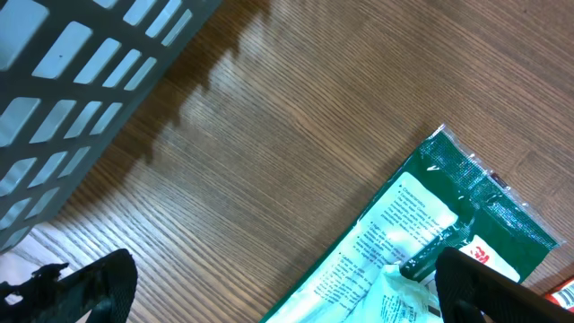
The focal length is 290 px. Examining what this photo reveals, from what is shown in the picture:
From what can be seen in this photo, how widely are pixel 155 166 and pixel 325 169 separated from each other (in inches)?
5.47

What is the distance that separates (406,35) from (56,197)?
29.2cm

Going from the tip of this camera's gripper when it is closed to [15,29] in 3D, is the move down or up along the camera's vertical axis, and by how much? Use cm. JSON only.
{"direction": "up", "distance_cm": 7.6}

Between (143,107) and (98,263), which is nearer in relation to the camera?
(98,263)

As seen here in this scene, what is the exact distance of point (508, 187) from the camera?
230mm

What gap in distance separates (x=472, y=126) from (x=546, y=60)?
7.4 centimetres

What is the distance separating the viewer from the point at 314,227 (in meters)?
0.24

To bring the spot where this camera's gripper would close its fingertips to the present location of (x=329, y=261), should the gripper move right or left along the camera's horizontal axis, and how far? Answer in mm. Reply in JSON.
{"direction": "right", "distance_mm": 34}

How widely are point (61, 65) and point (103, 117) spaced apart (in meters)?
0.07

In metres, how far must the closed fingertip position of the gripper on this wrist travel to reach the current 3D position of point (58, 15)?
0.12

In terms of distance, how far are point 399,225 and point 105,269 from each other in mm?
197

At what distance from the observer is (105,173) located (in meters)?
0.24

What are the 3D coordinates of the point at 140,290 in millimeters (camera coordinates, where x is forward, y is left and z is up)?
(248, 128, -110)

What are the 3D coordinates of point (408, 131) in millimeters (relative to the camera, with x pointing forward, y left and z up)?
(230, -95, 24)

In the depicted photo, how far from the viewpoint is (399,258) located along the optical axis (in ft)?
0.73

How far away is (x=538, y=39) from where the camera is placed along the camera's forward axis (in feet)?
0.73

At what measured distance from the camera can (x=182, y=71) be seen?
23.2 centimetres

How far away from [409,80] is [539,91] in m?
0.10

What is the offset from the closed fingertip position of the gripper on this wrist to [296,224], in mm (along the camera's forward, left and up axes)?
(144, -7, -18)

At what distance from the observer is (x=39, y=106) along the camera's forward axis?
0.12m

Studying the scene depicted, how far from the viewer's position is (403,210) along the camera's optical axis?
221 millimetres

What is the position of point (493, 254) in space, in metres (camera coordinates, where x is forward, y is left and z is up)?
(0.225, -0.160, -0.072)

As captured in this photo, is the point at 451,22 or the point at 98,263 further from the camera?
the point at 451,22

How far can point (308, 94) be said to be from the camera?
0.23 m
